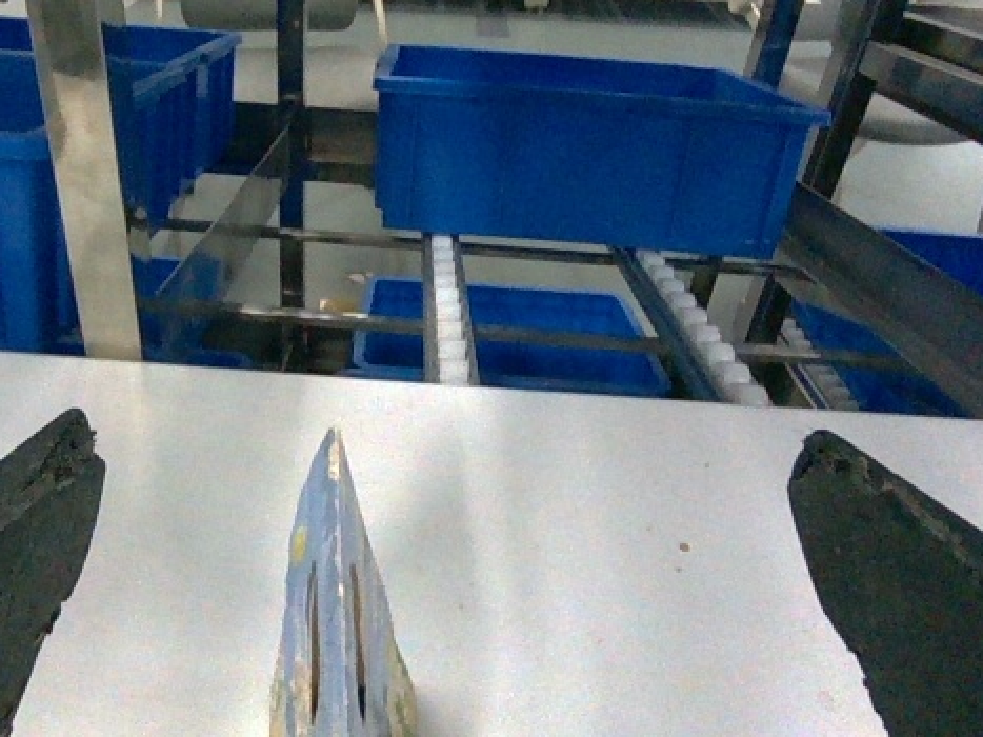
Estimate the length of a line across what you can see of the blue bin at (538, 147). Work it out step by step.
Physical size ≈ 44.1 cm
Endpoints: (377, 135), (797, 167)
Size in the image = √((797 − 377)² + (167 − 135)²) = 421 px
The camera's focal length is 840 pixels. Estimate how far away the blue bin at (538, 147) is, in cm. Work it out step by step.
Distance = focal length × physical size / size in the image = 840 × 44.1 / 421 = 88.0 cm
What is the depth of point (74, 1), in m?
0.415
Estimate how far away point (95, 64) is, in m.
0.432
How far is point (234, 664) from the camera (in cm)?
36.8
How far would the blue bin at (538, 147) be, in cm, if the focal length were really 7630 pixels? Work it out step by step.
Distance = focal length × physical size / size in the image = 7630 × 44.1 / 421 = 799.2 cm
